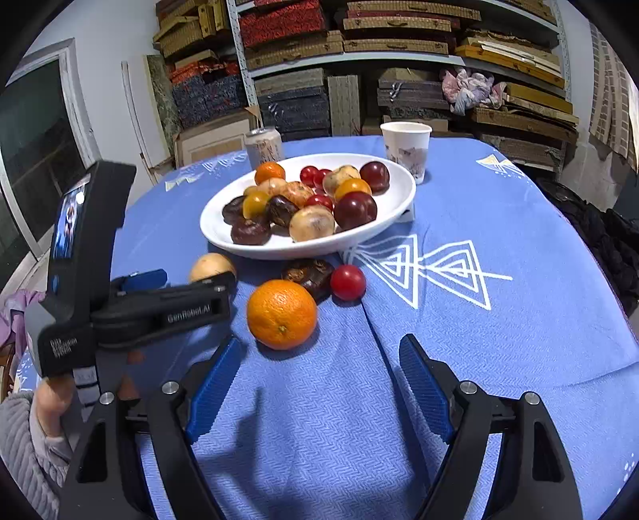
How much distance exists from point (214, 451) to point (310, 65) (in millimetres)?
1476

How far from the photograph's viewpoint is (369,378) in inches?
5.67

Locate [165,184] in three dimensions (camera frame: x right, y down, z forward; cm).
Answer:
(-42.3, -24.1, 53.9)

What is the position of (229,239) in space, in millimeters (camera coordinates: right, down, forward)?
(-102, -37, 257)

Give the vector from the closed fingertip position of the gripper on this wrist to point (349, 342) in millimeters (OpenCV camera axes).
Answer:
(19, 12, 37)

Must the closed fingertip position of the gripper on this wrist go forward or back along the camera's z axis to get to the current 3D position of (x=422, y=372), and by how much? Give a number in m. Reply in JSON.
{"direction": "back", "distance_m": 0.043}

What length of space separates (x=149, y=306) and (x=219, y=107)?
64.10 inches

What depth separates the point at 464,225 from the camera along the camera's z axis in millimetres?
239

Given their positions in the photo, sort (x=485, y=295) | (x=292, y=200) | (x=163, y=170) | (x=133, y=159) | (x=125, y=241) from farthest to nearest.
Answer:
(x=163, y=170)
(x=133, y=159)
(x=125, y=241)
(x=292, y=200)
(x=485, y=295)

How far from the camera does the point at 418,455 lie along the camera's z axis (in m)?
0.101

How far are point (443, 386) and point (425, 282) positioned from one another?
5.16 inches

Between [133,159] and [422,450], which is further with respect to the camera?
[133,159]

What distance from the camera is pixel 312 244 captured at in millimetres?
183

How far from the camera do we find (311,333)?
0.159m

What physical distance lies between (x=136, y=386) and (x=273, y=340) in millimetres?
142

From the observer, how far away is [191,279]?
197mm

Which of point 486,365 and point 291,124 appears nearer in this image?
point 486,365

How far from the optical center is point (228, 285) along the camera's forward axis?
0.195 metres

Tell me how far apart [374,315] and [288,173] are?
280mm

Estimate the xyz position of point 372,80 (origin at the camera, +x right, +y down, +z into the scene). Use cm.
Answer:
(28.2, -104.7, 101.4)

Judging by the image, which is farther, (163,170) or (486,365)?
(163,170)

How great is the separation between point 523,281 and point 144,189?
5.653 feet

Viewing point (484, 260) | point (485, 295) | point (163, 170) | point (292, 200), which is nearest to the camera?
point (485, 295)

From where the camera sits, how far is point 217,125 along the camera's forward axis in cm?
117.6

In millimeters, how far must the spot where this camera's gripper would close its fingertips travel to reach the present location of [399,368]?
56

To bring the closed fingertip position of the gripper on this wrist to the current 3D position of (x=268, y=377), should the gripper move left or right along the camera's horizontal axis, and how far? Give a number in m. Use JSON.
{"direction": "left", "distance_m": 0.037}

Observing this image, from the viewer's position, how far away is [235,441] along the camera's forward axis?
0.396ft
